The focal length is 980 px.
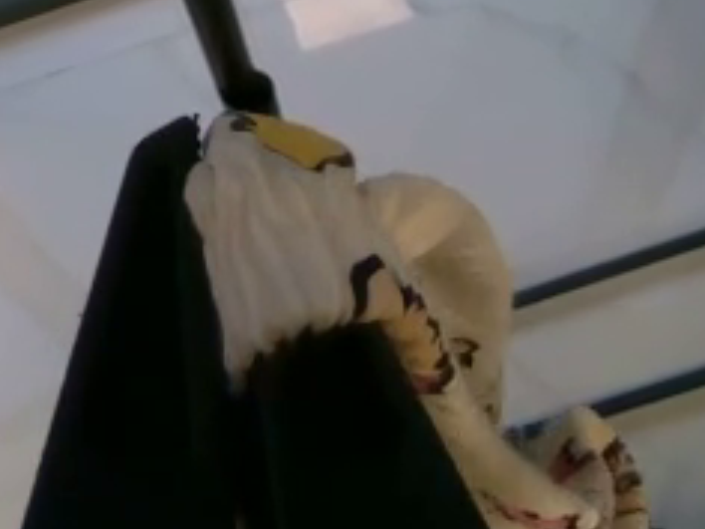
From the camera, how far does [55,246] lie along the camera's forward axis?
1236mm

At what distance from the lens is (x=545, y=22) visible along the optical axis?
1.33 metres

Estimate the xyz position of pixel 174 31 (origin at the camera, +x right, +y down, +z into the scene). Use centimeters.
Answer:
(-24.5, -32.5, 133.0)

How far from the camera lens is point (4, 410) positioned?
1167 mm

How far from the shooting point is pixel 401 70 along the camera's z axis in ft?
4.30

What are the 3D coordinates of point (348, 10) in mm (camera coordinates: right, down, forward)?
(-7, -346, 1340)

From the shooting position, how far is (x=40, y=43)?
133.6 cm

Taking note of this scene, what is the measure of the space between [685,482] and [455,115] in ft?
1.59

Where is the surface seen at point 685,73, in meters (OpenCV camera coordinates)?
(0.396, -0.238, 1.302)

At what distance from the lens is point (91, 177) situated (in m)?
1.27

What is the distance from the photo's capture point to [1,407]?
1.17 meters

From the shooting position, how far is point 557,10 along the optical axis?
4.373 feet

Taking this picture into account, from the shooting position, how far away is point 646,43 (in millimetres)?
1316
